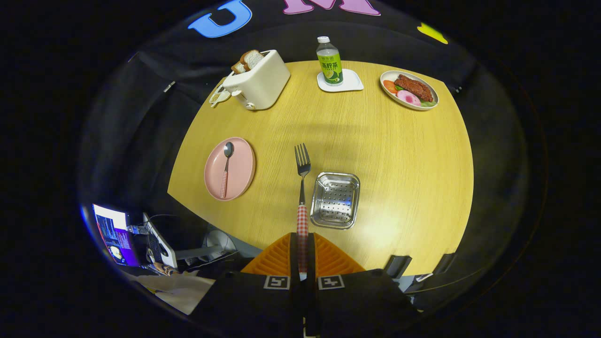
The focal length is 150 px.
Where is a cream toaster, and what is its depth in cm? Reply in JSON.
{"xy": [258, 80], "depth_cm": 33.0}
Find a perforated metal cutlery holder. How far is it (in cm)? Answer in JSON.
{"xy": [335, 200], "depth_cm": 32.1}
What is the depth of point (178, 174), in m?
0.521
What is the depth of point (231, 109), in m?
0.512
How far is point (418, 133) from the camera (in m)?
0.307
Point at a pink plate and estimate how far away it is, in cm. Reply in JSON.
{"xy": [230, 168], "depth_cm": 43.3}
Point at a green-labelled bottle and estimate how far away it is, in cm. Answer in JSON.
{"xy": [329, 62], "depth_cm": 29.5}
